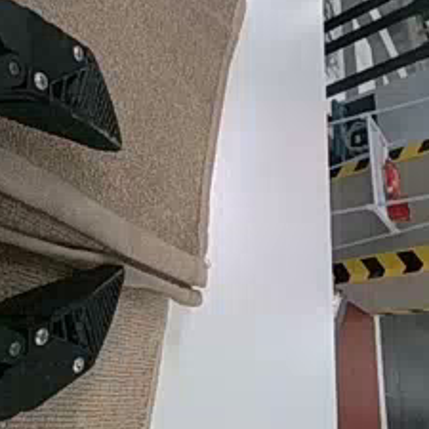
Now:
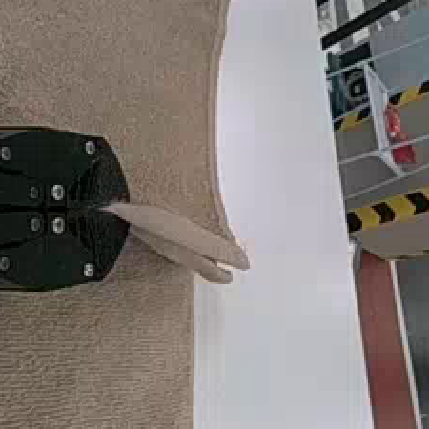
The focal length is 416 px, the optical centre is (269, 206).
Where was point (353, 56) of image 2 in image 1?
[357, 106]
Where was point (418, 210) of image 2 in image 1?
[408, 269]
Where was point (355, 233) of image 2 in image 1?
[341, 285]
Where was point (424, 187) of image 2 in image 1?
[416, 247]
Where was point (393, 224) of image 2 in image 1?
[382, 280]
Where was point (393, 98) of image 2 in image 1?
[393, 152]
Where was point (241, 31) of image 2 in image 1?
[236, 89]
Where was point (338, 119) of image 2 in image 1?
[336, 166]
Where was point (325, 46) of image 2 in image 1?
[329, 94]
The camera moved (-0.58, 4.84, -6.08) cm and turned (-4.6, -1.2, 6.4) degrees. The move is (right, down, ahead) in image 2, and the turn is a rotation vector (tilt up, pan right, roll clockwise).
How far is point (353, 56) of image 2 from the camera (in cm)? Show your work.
Same point in image 1: (357, 106)
Lens distortion: small
Corrected for the turn = (357, 106) rotated by (4.6, 1.2, -6.4) degrees = (354, 59)
Parallax in y = 59 - 56 = 3 px, too small to triangulate
Depth by eye ≈ 263.2 cm
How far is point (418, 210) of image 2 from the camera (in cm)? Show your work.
Same point in image 1: (408, 269)
Lens distortion: small
Corrected for the turn = (408, 269) rotated by (4.6, 1.2, -6.4) degrees = (421, 219)
Parallax in y = 219 - 210 = 9 px, too small to triangulate
Depth by eye ≈ 209.4 cm
